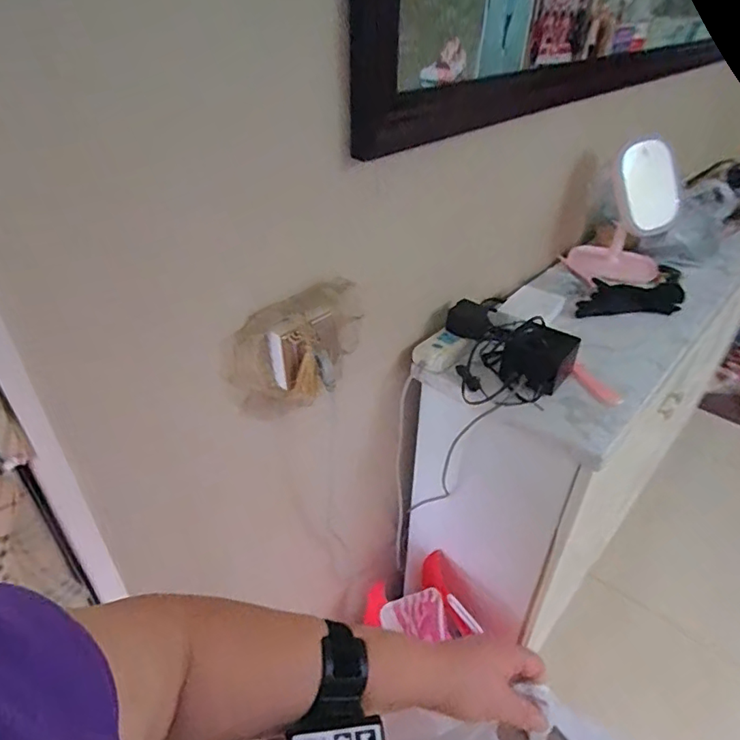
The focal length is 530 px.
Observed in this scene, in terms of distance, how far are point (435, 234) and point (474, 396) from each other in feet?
0.857

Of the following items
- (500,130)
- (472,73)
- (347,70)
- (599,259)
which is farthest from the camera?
(599,259)

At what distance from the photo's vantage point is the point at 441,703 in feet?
1.344

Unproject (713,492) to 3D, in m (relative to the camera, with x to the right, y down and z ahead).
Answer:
(1.222, 0.435, 1.873)

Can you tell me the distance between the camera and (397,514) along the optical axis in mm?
1123

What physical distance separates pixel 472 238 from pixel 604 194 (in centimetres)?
55.0

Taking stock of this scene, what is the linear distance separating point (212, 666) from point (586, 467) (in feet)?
1.933

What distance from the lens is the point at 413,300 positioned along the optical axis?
83.7 cm

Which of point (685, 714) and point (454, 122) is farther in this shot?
point (685, 714)

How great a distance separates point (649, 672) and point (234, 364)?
134.7 centimetres

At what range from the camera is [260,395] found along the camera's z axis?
2.199ft

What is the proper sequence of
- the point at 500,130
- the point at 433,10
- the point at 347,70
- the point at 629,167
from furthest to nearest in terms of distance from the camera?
the point at 629,167
the point at 500,130
the point at 433,10
the point at 347,70

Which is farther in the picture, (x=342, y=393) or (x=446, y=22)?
(x=342, y=393)

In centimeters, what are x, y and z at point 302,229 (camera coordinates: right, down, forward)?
(-7.9, -16.5, 62.3)

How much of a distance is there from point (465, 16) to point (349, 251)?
348 mm

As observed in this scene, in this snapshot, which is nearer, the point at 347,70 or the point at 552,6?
the point at 347,70

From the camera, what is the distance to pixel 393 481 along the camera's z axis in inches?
42.46

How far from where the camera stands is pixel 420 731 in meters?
0.511

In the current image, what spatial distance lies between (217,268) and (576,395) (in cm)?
56.4

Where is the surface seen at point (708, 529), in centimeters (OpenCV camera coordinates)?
(121.9, 57.2, 189.1)

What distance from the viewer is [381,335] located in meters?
0.831

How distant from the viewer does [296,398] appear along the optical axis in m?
0.703

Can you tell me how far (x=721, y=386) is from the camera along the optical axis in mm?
2015
